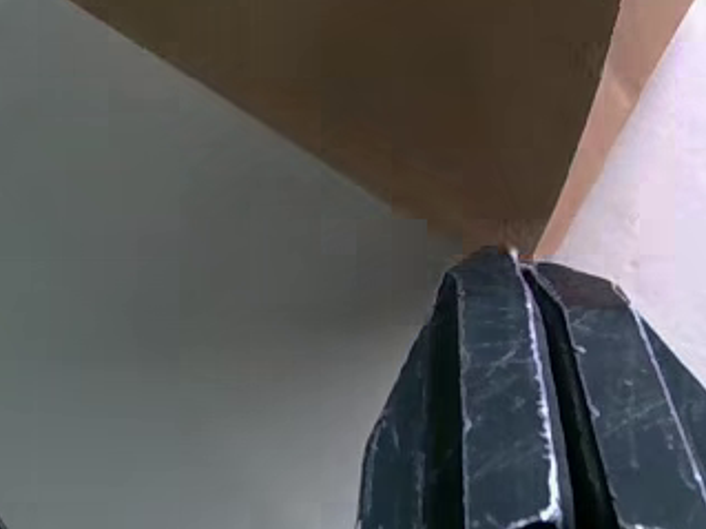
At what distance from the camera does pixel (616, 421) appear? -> about 6.5cm
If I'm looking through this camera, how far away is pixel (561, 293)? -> about 7.9cm
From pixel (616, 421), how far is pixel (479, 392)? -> about 1.1cm
